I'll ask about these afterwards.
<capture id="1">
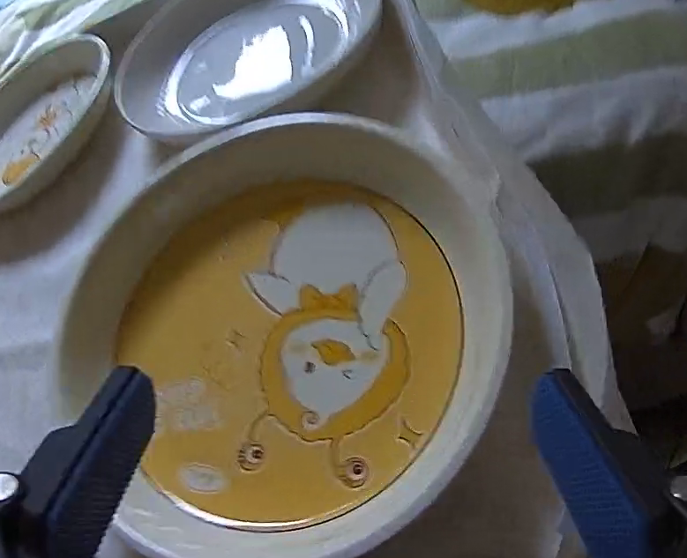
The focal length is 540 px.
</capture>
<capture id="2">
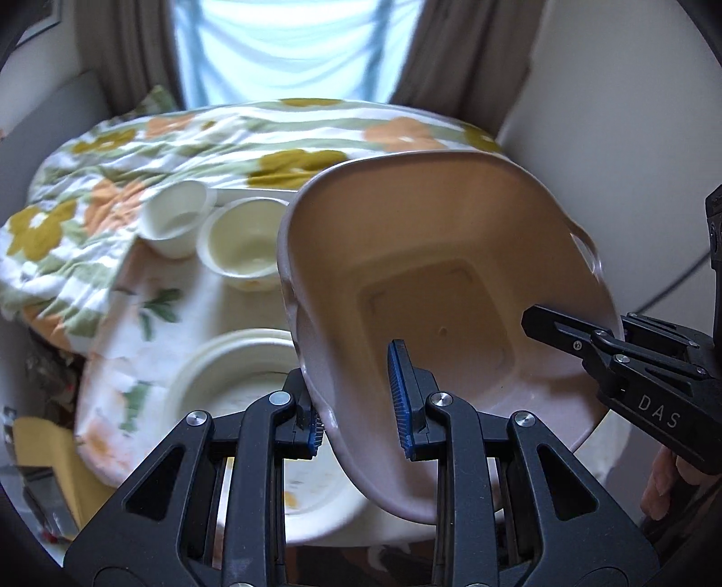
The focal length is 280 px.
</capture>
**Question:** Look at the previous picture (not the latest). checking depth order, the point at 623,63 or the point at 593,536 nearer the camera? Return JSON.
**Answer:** {"result": "point at 593,536"}

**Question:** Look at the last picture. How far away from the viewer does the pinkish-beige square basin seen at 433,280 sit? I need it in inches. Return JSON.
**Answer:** {"result_in": 6.5}

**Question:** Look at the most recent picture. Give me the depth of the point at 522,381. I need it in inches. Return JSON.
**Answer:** {"result_in": 5.6}

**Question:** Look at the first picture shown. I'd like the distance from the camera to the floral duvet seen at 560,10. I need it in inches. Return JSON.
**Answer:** {"result_in": 20.5}

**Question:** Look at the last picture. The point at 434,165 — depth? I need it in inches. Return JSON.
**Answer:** {"result_in": 4.9}

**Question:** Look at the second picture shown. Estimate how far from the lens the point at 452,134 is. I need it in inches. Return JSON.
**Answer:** {"result_in": 37.3}

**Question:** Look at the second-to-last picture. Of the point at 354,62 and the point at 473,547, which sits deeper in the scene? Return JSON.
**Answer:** {"result": "point at 354,62"}

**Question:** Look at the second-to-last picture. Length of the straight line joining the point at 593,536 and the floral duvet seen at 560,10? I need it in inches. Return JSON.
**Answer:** {"result_in": 23.5}

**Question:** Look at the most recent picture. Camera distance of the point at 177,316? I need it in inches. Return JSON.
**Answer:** {"result_in": 10.3}

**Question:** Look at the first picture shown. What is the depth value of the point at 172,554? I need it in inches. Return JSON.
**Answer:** {"result_in": 6.4}

